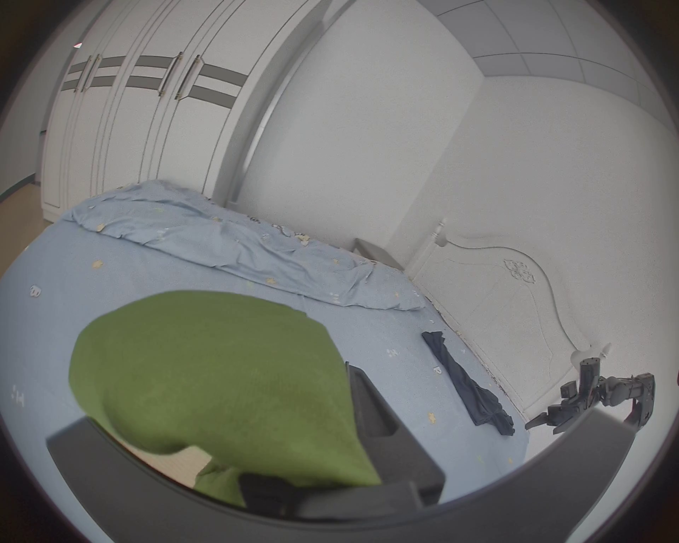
Seen from the camera, pixel (286, 157) lies at a depth of 1.236 m.
Seen from the camera, pixel (210, 184) lies at a depth of 0.771 m.
Seen from the camera, pixel (486, 408) lies at a depth of 0.455 m.
